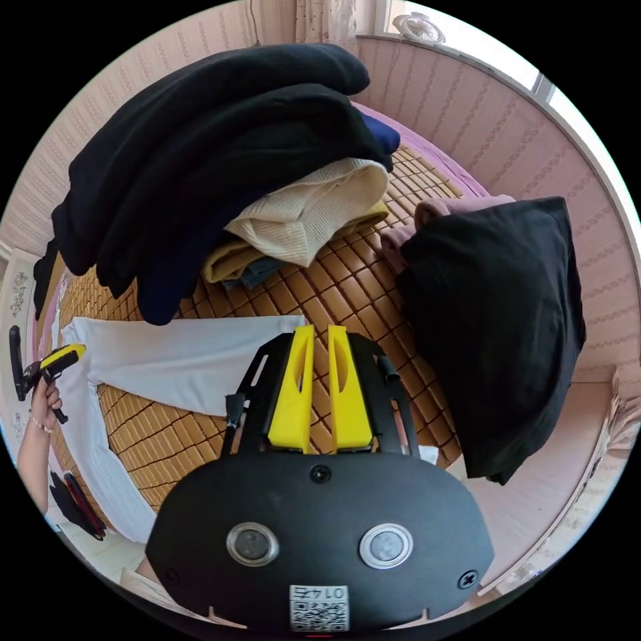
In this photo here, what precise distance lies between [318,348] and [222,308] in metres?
0.137

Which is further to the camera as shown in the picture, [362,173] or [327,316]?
[327,316]

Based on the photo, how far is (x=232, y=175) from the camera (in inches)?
2.95

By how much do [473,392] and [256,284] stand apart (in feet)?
0.831

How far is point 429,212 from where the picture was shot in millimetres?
146

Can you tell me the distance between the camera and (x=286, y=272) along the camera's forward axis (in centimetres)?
23.0

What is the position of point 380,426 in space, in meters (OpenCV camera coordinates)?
(0.022, 0.036, 0.060)

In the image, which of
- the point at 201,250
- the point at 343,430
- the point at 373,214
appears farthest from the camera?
the point at 373,214

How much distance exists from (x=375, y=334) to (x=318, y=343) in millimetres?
68

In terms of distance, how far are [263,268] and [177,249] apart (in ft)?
0.296

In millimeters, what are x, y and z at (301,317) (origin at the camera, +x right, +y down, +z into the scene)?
(-23, -11, 218)

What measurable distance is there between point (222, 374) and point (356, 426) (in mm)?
203

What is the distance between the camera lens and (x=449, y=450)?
184 millimetres

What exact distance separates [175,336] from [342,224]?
26.1 centimetres

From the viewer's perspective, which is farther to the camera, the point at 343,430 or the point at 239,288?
the point at 239,288

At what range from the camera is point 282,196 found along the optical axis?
123 mm

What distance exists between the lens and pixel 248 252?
6.33 inches

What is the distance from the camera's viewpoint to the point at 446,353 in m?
0.138

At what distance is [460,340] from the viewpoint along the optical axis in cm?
12.3

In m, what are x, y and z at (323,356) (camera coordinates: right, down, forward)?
(0.003, 0.035, 0.212)

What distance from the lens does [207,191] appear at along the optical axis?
0.251ft

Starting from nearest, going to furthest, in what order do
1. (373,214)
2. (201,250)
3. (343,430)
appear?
(343,430) < (201,250) < (373,214)

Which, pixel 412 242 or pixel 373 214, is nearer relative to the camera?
pixel 412 242
